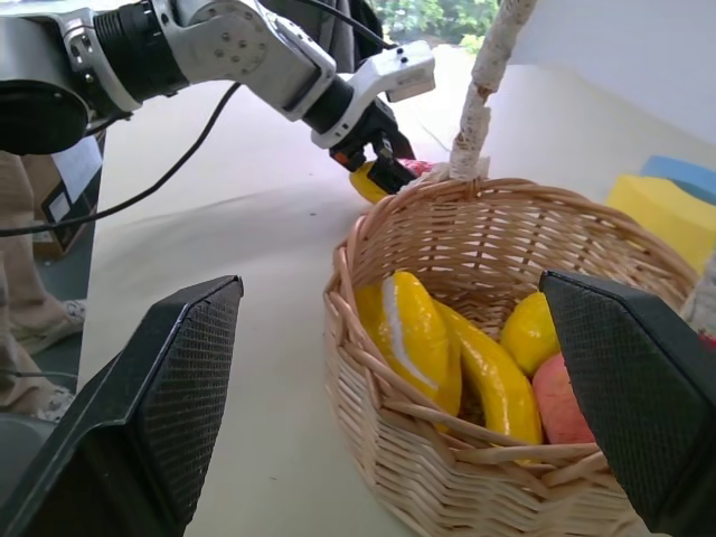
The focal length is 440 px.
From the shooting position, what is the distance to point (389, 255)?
266 millimetres

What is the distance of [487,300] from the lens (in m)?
0.309

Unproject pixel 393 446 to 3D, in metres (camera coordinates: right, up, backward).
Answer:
(0.016, -0.071, -0.174)

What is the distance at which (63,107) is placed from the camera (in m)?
0.254

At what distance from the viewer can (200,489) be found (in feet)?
0.244

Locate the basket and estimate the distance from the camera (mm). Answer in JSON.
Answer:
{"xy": [448, 481], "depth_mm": 155}

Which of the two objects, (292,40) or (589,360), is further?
(292,40)

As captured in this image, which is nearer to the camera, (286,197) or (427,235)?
(427,235)

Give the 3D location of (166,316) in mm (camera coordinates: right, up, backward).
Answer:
(-30, -8, -72)

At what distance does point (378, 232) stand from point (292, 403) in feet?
0.365

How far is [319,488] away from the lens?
0.221 m

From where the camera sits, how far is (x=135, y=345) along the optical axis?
67 millimetres

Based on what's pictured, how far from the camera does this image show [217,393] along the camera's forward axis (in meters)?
0.084

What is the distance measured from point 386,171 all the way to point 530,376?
7.75 inches

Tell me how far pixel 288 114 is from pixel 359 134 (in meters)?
0.059

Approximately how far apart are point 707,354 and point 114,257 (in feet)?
1.224

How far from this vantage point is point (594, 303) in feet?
0.267

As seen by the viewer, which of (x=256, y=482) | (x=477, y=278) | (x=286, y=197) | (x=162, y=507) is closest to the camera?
(x=162, y=507)
